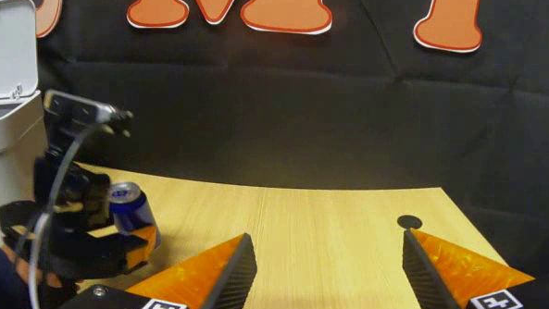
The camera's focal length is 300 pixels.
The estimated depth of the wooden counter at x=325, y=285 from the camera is 17.1 inches.
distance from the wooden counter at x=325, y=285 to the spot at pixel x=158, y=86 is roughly 19.5 inches
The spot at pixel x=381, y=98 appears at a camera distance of 20.6 inches.
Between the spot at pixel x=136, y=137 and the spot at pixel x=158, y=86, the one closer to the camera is the spot at pixel x=158, y=86.
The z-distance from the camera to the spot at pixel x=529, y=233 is 27.2 inches.
